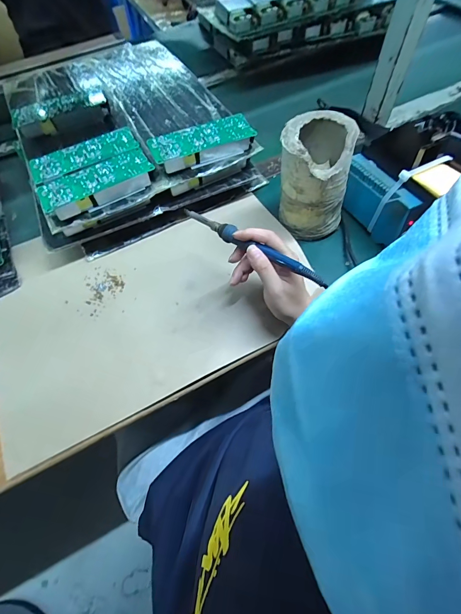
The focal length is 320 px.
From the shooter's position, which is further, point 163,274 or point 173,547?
point 163,274

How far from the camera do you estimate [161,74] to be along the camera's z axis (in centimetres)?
65.3

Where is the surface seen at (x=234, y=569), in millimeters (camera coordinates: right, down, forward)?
(2, 160, 196)

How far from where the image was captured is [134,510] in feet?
1.717

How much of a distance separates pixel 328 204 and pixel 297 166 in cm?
8.3

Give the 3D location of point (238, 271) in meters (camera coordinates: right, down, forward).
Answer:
(0.010, -0.046, 0.422)

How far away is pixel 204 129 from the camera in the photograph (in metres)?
0.514

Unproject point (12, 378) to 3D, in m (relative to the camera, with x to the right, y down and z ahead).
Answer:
(-0.300, 0.098, 0.443)

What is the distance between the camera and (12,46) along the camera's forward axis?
2.608ft

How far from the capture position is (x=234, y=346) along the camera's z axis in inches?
17.17

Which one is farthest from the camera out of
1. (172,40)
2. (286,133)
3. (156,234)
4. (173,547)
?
(172,40)

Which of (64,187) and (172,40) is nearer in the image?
(64,187)

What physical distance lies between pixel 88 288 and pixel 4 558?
0.905 metres

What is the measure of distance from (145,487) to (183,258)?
0.375 metres

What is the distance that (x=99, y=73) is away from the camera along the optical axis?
677 millimetres

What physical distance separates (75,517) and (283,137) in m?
1.068

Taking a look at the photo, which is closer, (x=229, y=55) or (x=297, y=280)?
(x=297, y=280)

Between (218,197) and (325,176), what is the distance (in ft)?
0.635

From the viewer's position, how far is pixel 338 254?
520 millimetres

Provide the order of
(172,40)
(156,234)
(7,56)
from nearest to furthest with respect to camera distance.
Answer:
(156,234)
(7,56)
(172,40)

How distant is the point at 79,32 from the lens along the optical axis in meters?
0.934

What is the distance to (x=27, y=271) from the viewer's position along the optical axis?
521mm

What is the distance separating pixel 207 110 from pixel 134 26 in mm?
919
